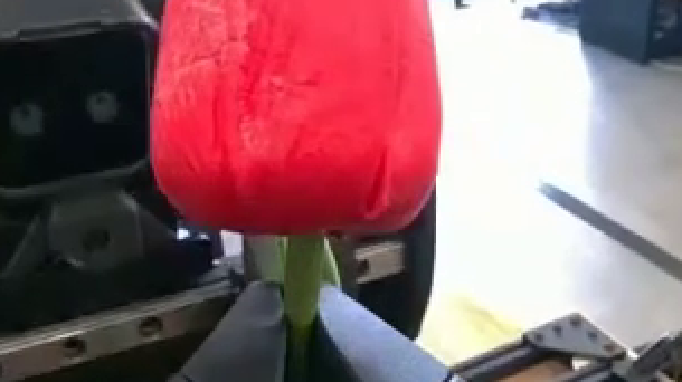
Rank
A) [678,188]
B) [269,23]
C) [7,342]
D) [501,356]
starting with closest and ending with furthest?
[269,23] < [7,342] < [501,356] < [678,188]

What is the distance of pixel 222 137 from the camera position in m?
0.082

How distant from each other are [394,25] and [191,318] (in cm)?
10.8

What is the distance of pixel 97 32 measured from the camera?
15.7 cm

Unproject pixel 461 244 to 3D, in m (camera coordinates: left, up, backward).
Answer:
(-0.369, -0.168, -2.370)

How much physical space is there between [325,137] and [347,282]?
0.099 metres

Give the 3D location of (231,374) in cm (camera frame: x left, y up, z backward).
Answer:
(1.1, -1.9, -7.3)

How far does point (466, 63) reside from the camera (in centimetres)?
363.9

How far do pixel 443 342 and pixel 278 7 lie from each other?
2.076 feet

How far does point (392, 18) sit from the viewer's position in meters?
0.086

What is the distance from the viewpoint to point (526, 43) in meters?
3.799

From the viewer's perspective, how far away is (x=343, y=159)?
8.3cm

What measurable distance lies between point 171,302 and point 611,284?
7.049 feet

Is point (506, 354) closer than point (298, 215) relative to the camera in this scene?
No

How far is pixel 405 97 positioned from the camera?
0.280 ft

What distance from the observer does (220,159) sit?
82 millimetres

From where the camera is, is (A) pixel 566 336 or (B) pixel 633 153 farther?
(B) pixel 633 153
